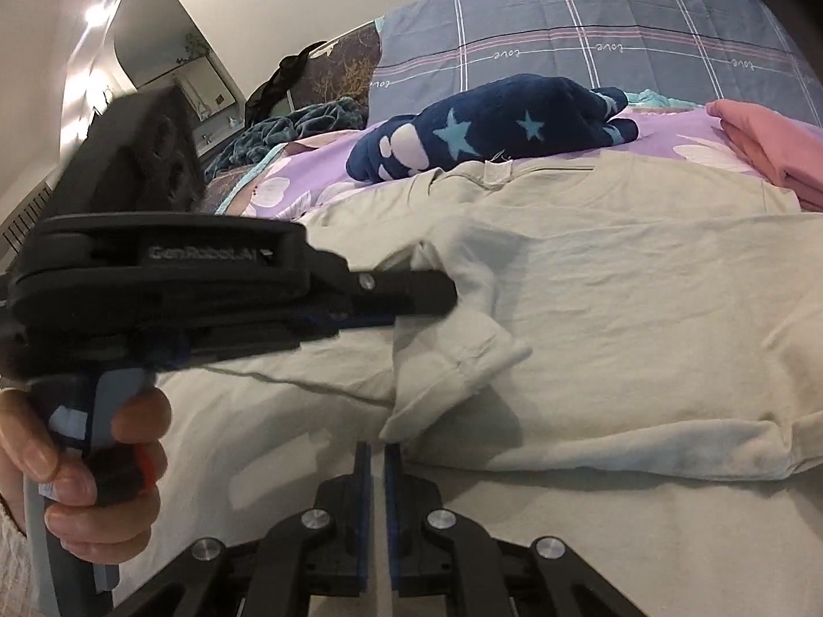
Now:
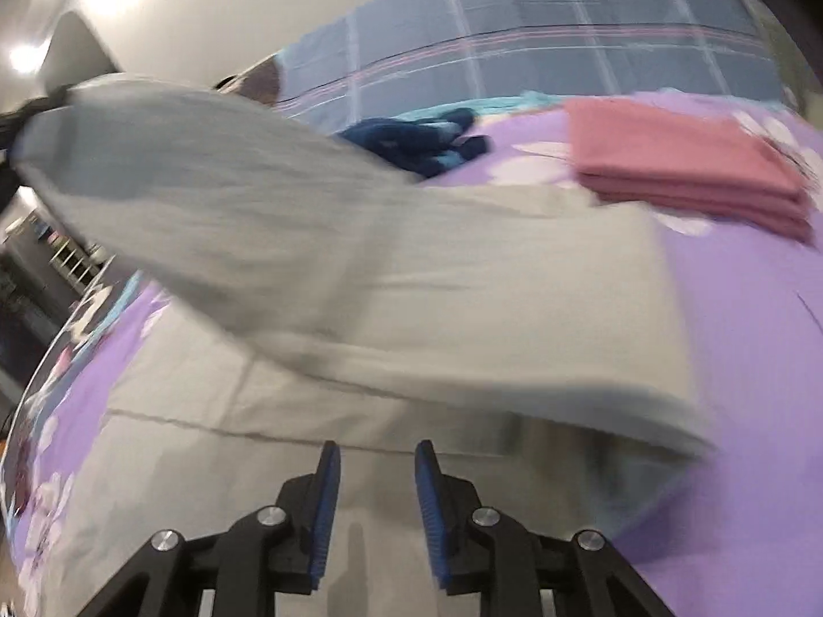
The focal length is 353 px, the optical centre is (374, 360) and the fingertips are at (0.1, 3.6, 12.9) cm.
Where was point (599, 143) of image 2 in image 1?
[786, 148]
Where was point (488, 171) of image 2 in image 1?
[672, 152]
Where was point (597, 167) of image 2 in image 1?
[795, 171]
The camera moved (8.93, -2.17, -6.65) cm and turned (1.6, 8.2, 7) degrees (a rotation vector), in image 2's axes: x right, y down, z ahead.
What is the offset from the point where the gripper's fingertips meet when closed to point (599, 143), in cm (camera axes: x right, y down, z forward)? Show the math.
In image 1: (786, 148)
Lens distortion: too large to triangulate
Depth by eye ≈ 16.8 cm
Right of the camera ≈ 15.3 cm
Down from the camera ≈ -14.7 cm
From the fingertips = (right, down, depth) − fingertips = (15.3, -14.7, 16.8) − (0.1, 3.6, 12.9) = (15.2, -18.3, 3.9) cm
Between the fingers? no
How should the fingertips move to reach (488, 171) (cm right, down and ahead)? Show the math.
In image 1: (672, 152)
Lens distortion: too large to triangulate
Depth by eye ≈ 26.4 cm
Right of the camera ≈ 9.9 cm
Down from the camera ≈ -16.4 cm
From the fingertips = (right, down, depth) − fingertips = (9.9, -16.4, 26.4) − (0.1, 3.6, 12.9) = (9.8, -20.0, 13.5) cm
Between the fingers? no
